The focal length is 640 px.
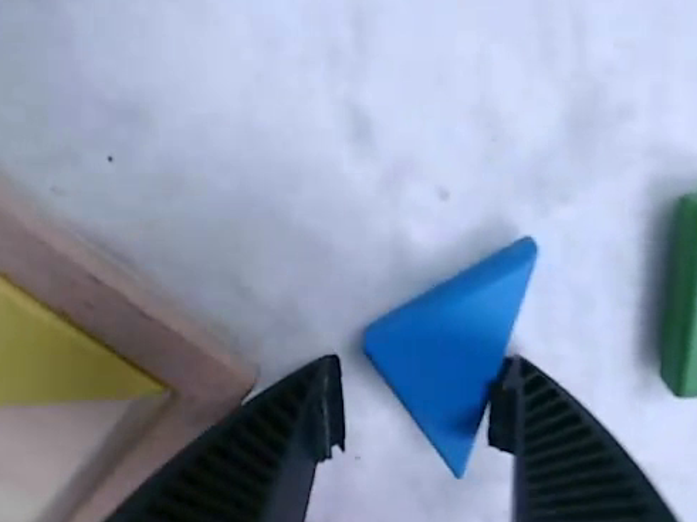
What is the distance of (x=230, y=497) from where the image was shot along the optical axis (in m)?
0.090

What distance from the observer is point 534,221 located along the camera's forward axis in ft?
0.347

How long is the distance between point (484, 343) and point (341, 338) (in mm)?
26

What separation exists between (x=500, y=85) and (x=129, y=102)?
5.8cm

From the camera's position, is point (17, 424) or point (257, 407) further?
point (17, 424)

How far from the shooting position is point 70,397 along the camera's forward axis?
11.5cm

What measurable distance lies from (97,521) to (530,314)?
94 mm

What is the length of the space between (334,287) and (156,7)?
5.2cm

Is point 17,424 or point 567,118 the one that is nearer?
point 567,118

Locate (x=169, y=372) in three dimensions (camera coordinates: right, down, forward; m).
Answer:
(-0.031, 0.019, 0.113)

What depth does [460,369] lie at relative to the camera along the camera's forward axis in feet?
0.362

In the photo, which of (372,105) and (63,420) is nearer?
(372,105)

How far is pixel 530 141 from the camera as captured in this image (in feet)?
0.331

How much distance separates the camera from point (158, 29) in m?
0.100

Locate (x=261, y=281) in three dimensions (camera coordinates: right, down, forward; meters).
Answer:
(-0.015, 0.004, 0.115)

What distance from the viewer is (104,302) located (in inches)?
4.28

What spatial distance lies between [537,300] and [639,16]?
4.7 centimetres

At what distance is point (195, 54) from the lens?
10.1 centimetres

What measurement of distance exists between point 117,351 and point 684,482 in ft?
0.362

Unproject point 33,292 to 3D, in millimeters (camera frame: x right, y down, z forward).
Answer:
(-52, 5, 109)

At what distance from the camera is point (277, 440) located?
0.328 feet
